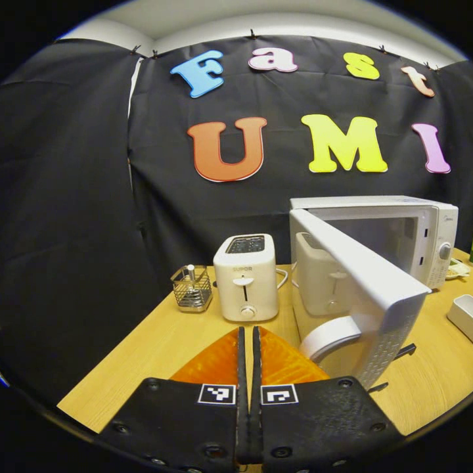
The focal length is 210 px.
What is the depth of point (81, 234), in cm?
50.7
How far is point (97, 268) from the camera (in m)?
0.562
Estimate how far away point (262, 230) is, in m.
0.766
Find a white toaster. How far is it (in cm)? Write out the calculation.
Pixel: (244, 260)
Opposite edges: (216, 280), (275, 276)
Apparent size = √((275 - 216)² + (280 - 276)²) = 59 px
Real size ≈ 11.2 cm
Depth = focal length × real size / apparent size = 210 × 11.2 / 59 = 39.9 cm
